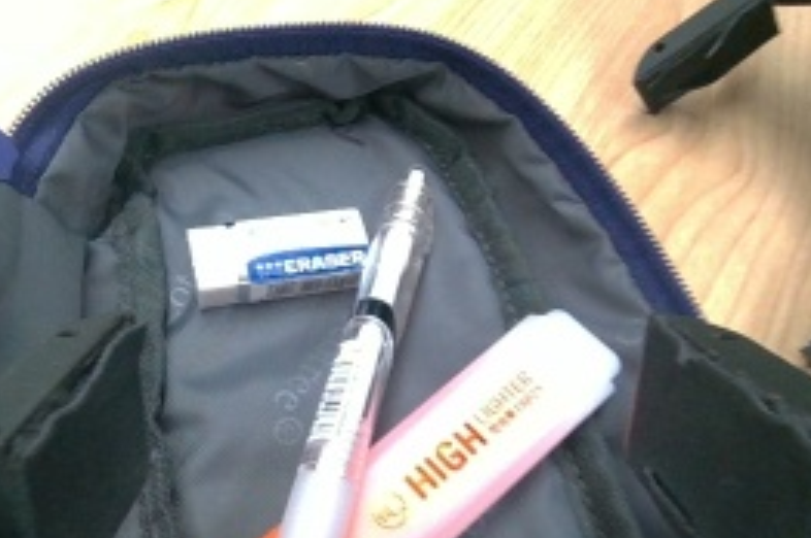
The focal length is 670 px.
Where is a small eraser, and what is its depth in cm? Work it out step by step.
Pixel: (270, 258)
Endpoints: (192, 268), (367, 245)
Size in pixels = √((367 − 192)² + (268 − 245)²) = 177 px
True size ≈ 4.2 cm
Distance from the camera = focal length × true size ÷ size in pixels = 670 × 4.2 ÷ 177 = 15.9 cm
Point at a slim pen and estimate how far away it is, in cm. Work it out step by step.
Pixel: (320, 502)
Endpoints: (304, 446), (364, 463)
Size in pixels = √((364 − 304)² + (463 − 446)²) = 62 px
True size ≈ 1.2 cm
Distance from the camera = focal length × true size ÷ size in pixels = 670 × 1.2 ÷ 62 = 13.0 cm
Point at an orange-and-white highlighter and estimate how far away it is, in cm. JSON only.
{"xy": [453, 456], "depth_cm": 13.2}
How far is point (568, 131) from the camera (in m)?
0.16
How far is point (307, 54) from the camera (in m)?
0.16
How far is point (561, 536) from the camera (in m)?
0.15
